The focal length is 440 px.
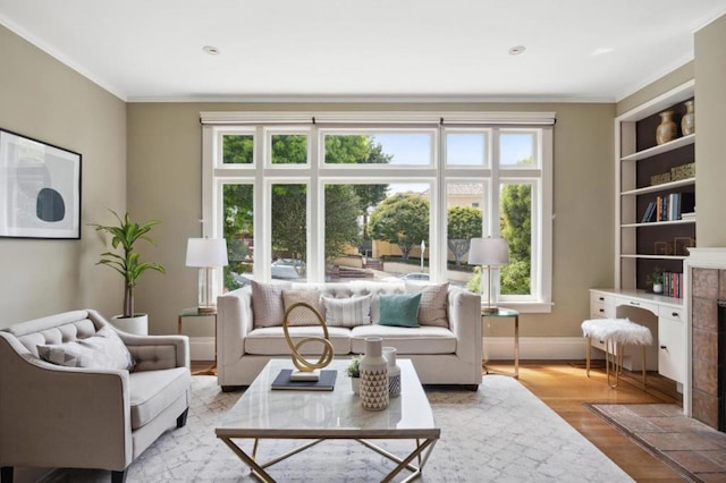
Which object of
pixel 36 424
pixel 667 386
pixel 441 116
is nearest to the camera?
pixel 36 424

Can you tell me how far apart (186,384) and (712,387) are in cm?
347

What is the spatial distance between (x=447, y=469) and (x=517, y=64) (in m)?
3.22

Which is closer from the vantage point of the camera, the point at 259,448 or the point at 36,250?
the point at 259,448

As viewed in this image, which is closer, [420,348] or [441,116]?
[420,348]

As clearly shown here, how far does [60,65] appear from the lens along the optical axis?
3564 mm

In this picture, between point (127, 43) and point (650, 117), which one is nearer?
point (127, 43)

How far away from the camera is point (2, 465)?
6.98 feet

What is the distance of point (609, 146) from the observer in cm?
463

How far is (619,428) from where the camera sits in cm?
292

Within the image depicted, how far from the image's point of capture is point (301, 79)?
411 cm

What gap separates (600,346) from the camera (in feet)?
14.0

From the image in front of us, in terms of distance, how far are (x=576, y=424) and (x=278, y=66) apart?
11.9 feet

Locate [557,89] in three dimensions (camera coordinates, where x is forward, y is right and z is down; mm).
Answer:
(4371, 1950, -1529)

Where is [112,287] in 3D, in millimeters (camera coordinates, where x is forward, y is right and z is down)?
(4316, -2476, 455)

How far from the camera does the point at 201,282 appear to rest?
15.0 feet

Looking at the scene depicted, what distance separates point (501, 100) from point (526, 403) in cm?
301

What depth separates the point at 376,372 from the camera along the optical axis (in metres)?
2.05

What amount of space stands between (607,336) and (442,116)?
8.55ft

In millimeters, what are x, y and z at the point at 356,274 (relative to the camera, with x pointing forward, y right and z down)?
(4754, -68, 365)

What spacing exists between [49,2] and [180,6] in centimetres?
82

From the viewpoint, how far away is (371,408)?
2047 millimetres

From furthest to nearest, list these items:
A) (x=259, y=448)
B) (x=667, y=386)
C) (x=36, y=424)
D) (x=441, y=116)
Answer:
(x=441, y=116) > (x=667, y=386) > (x=259, y=448) > (x=36, y=424)
